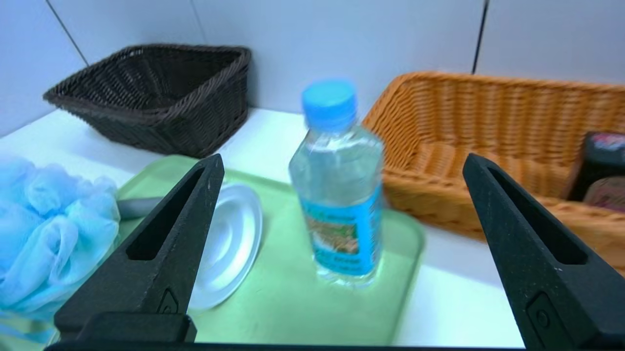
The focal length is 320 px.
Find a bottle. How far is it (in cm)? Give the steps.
Pixel: (338, 190)
Edge pixels: (290, 179), (382, 182)
Size in pixels = √((382 - 290)² + (182 - 179)²) = 92 px
Actual size ≈ 6.1 cm
Distance from the camera = focal length × actual size / size in pixels = 320 × 6.1 / 92 = 21.2 cm
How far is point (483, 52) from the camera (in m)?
0.346
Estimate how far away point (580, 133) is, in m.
0.327
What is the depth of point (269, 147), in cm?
48.4
